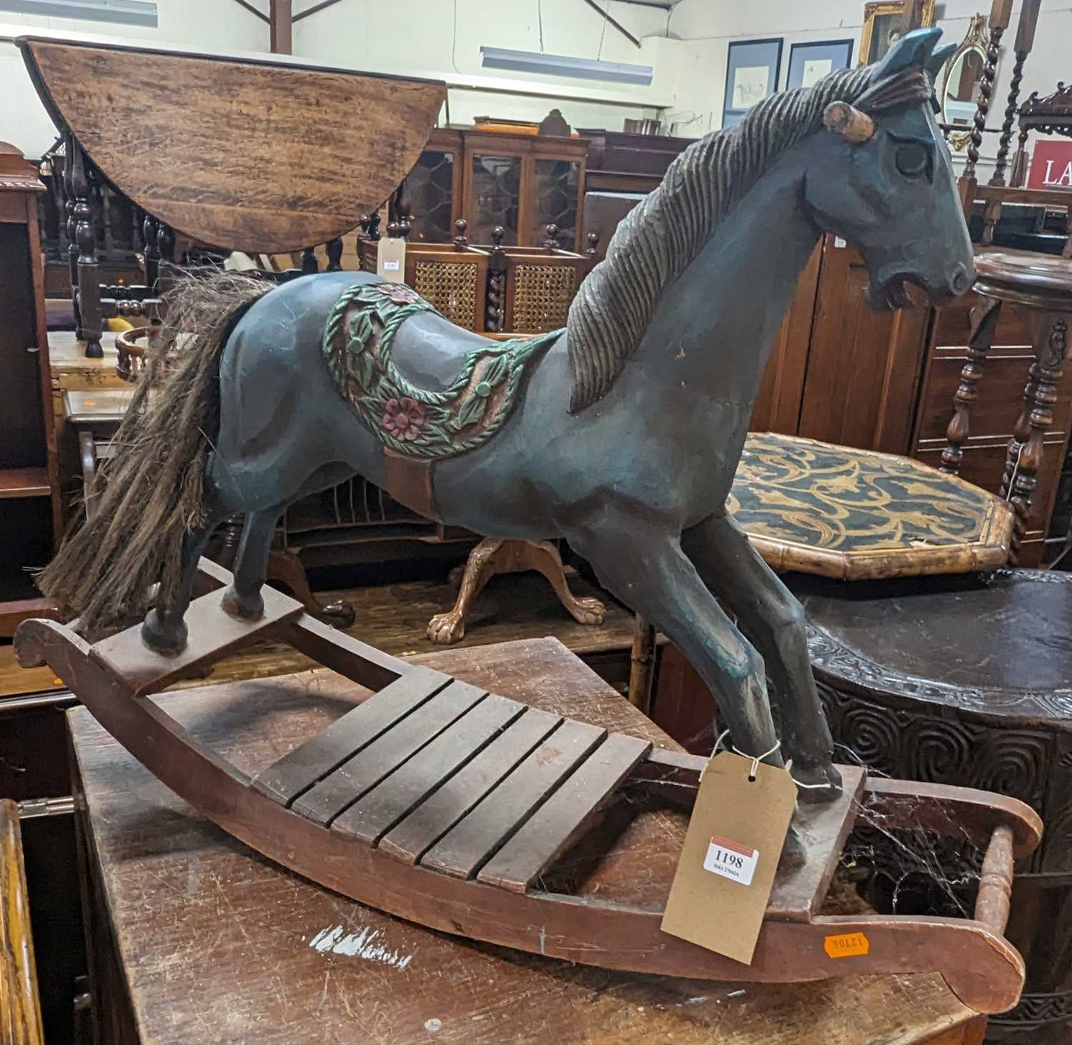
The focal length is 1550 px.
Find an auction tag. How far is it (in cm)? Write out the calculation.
Position in the image: (731, 856)
Edge pixels: (707, 948), (750, 760)
Size in pixels = √((750 − 707)² + (948 − 760)²) = 193 px
Actual size ≈ 12.0 cm
Depth = focal length × actual size ÷ size in pixels = 1550 × 12.0 ÷ 193 = 96.4 cm
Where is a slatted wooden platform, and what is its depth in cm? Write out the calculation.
Position in the image: (456, 777)
Edge pixels: (259, 774), (619, 783)
Size in pixels = √((619 − 259)² + (783 − 774)²) = 360 px
Actual size ≈ 25.8 cm
Depth = focal length × actual size ÷ size in pixels = 1550 × 25.8 ÷ 360 = 111.1 cm
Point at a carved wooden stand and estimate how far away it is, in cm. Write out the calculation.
Position in the image: (519, 815)
Edge pixels: (23, 658), (1014, 951)
Size in pixels = √((1014 − 23)² + (951 − 658)²) = 1033 px
Actual size ≈ 71.2 cm
Depth = focal length × actual size ÷ size in pixels = 1550 × 71.2 ÷ 1033 = 106.8 cm
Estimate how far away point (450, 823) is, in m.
1.058
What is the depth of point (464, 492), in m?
1.004
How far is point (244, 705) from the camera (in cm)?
126.8
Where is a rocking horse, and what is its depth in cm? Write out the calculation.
Position in the image: (542, 472)
Edge pixels: (197, 802), (963, 224)
Size in pixels = √((963 − 197)² + (802 − 224)²) = 960 px
Actual size ≈ 62.4 cm
Depth = focal length × actual size ÷ size in pixels = 1550 × 62.4 ÷ 960 = 100.8 cm
